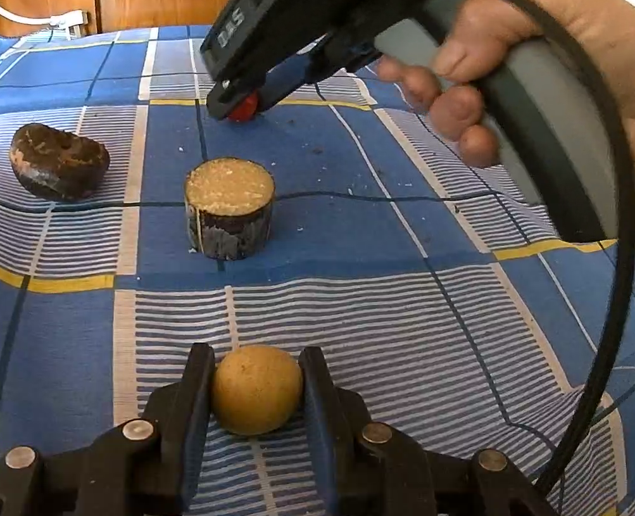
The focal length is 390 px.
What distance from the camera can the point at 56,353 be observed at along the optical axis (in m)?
0.103

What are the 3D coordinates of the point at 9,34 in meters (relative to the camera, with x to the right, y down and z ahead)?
(-0.358, -0.279, 0.301)

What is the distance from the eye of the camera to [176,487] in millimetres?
60

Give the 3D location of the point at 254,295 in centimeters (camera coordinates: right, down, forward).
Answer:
(-2.3, 1.4, 14.3)

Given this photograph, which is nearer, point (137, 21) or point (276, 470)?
point (276, 470)

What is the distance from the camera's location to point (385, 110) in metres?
0.286

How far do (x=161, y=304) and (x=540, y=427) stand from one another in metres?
0.148

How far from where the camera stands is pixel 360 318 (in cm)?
14.7

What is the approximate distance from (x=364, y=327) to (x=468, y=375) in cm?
4.6

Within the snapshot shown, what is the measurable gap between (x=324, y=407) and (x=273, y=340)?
4.7 centimetres

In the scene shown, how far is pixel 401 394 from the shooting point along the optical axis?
0.416ft

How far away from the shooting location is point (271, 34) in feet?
0.414

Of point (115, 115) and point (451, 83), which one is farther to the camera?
point (115, 115)

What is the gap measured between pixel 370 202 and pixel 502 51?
11.2 centimetres

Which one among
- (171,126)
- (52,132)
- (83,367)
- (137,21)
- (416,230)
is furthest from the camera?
(137,21)

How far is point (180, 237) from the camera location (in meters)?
0.155

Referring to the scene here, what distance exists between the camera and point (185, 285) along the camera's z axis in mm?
139

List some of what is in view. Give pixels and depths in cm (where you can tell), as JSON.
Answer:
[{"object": "red ball", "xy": [242, 110]}, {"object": "tan round fruit", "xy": [256, 389], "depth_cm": 9.7}]
